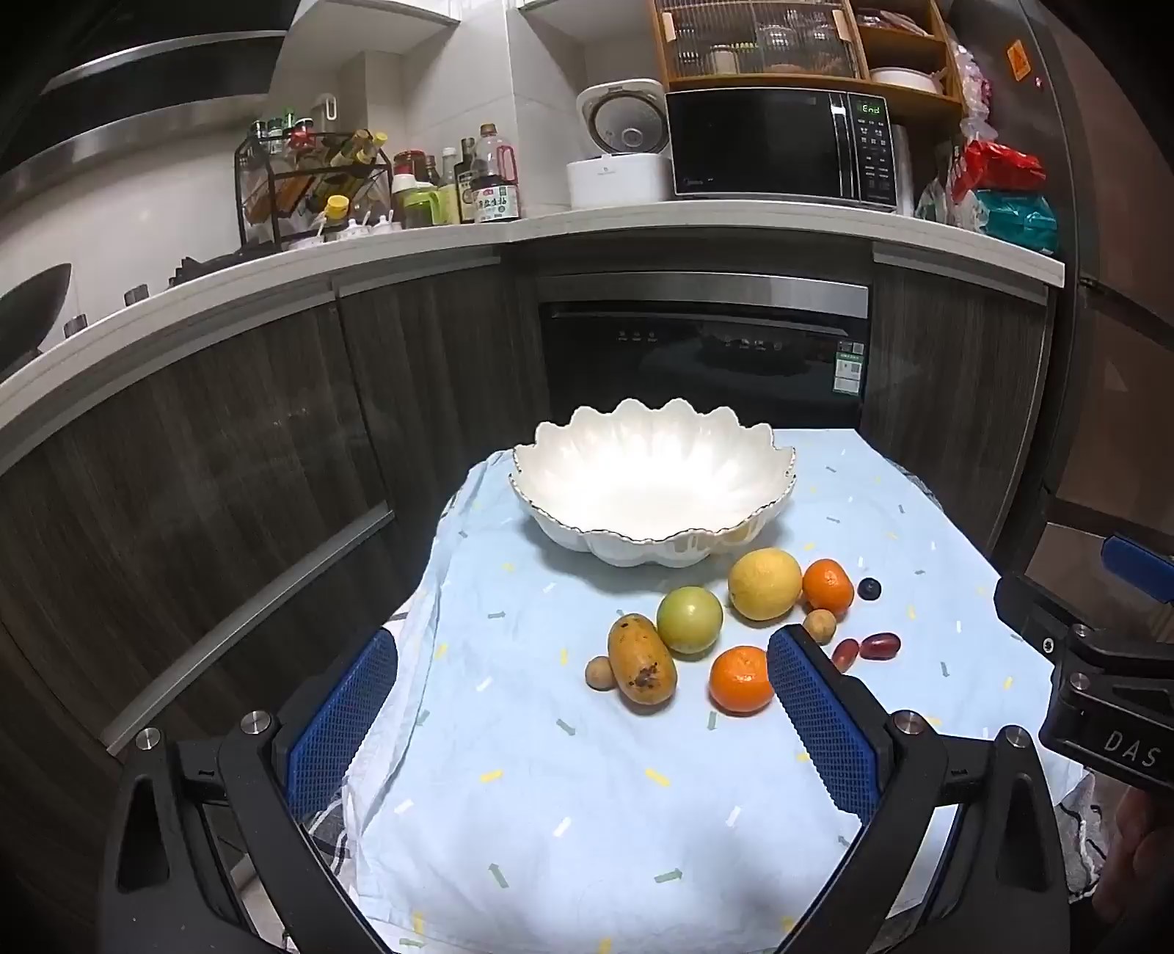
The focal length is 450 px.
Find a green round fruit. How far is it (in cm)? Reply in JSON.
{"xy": [688, 618], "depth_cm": 28.7}
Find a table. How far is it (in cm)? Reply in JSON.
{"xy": [558, 823], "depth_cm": 20.2}
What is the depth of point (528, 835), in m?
0.20
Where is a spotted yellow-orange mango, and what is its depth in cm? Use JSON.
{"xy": [640, 663], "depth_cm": 25.5}
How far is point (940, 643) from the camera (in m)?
0.26
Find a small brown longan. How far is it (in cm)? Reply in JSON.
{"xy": [600, 672], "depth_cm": 28.0}
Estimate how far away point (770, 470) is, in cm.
43.2
